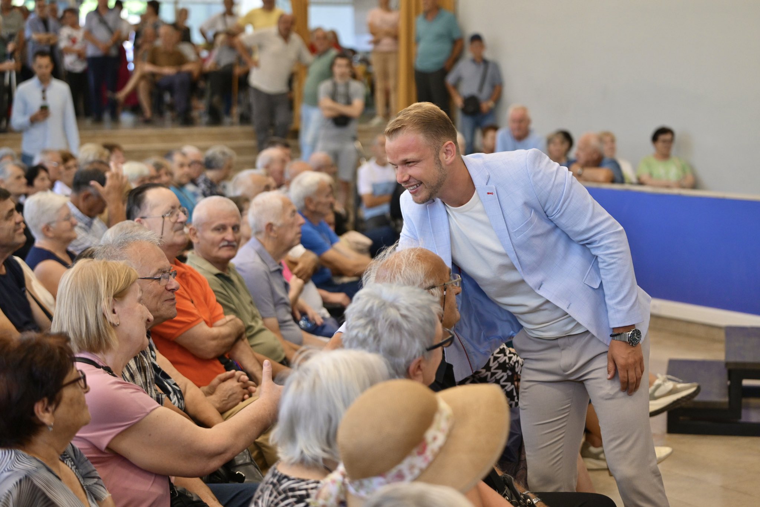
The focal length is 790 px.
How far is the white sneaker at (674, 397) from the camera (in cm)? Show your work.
Opposite edges: (649, 407), (700, 386)
True size parallel to the image plane ≈ 26.8 cm
Size in pixels = √((700 - 649)² + (407 - 386)²) = 55 px
Depth = focal length × true size / size in pixels = 790 × 26.8 / 55 = 384.9 cm
